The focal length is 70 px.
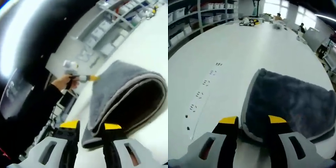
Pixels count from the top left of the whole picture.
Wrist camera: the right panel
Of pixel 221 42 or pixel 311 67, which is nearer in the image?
pixel 311 67

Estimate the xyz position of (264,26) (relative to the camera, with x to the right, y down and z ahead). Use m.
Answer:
(0.163, -0.744, 0.741)

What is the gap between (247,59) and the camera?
0.269 m

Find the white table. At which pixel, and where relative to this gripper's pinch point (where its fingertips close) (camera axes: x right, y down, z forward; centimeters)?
(242, 52), offset (-3.6, -18.4, 17.3)

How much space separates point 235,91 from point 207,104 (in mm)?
85

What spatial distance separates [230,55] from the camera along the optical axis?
0.927 ft

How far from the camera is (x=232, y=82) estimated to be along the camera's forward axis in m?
0.204

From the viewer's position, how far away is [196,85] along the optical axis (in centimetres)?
18.8

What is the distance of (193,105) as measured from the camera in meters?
0.151

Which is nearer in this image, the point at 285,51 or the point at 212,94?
the point at 212,94

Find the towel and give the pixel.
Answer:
[288, 101]

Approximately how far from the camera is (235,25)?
0.720 m

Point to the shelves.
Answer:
(179, 21)

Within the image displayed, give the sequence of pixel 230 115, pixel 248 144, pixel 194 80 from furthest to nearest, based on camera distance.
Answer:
pixel 194 80, pixel 230 115, pixel 248 144

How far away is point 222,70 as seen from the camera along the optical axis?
0.229 metres

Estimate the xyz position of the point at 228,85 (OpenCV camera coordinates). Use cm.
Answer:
(-6.5, 0.3, 19.8)

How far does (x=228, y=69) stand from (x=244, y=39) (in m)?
0.276

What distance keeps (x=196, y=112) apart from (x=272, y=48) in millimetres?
414

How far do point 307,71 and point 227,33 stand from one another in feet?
1.965

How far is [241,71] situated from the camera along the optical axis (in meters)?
0.232
